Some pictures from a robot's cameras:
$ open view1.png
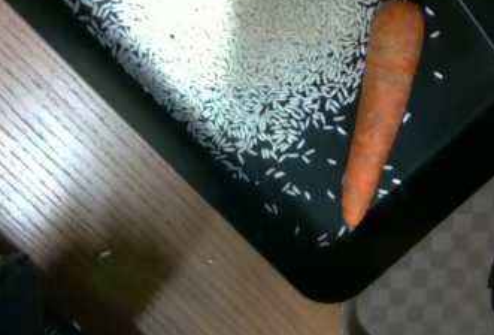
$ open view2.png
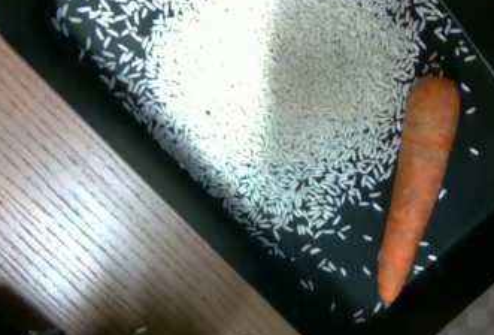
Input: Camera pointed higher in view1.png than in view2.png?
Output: no
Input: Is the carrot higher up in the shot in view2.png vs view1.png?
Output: no
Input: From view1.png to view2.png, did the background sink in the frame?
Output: yes
